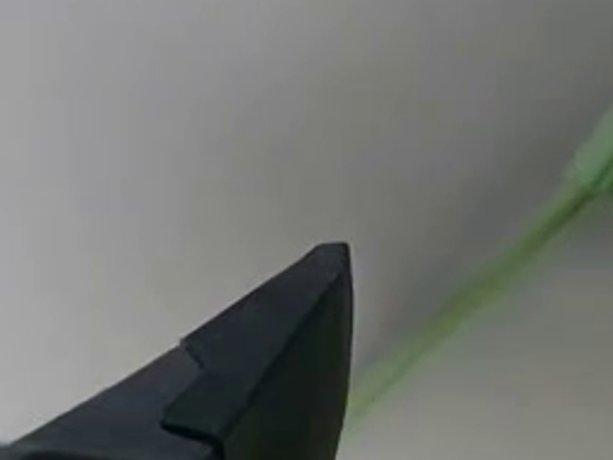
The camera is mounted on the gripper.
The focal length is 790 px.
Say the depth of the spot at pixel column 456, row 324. roughly 120 mm
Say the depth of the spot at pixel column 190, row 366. roughly 74 mm
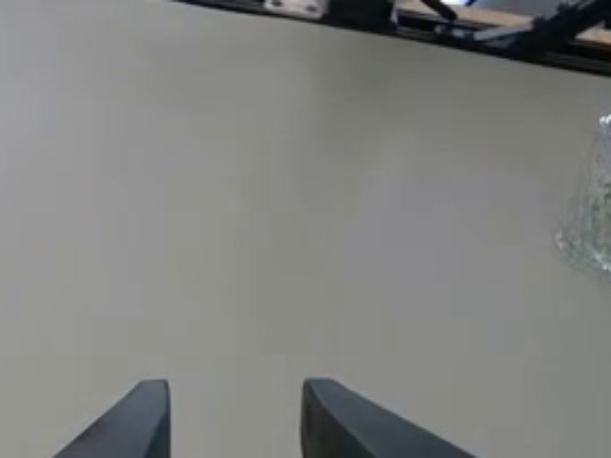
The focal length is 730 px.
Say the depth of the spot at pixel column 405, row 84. roughly 594 mm
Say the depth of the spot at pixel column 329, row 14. roughly 658 mm
